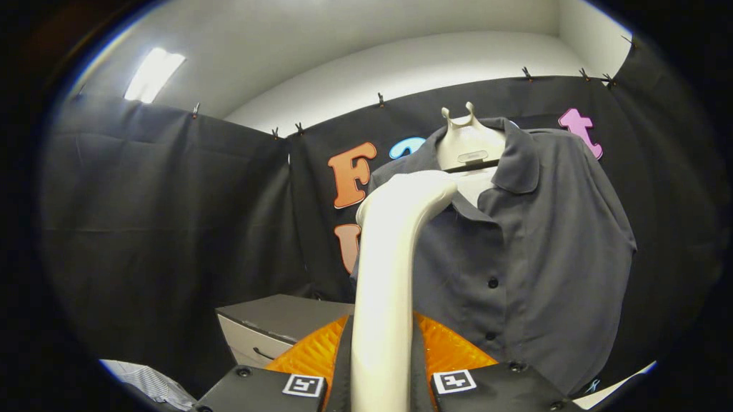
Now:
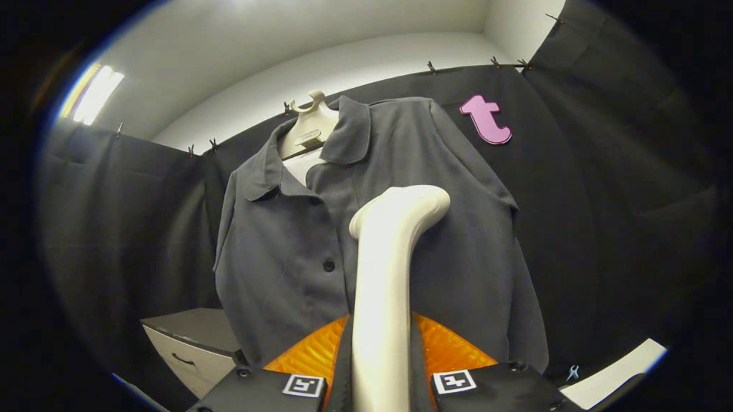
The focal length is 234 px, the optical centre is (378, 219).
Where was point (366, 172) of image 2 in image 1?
[534, 203]
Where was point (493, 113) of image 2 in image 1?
[587, 128]
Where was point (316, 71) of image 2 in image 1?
[404, 62]
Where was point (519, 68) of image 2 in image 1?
[604, 83]
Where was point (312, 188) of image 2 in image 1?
[485, 211]
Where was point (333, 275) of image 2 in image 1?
[496, 292]
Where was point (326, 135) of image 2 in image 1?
[491, 158]
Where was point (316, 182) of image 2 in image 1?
[490, 206]
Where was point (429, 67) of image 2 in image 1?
[524, 73]
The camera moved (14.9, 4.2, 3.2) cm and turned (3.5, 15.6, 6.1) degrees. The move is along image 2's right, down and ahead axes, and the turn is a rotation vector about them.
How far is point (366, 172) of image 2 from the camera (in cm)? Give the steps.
In image 1: (534, 203)
Lens distortion: too large to triangulate
Estimated depth ≈ 29.2 cm
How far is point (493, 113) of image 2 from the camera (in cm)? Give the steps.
In image 1: (587, 128)
Lens distortion: too large to triangulate
Estimated depth ≈ 82.7 cm
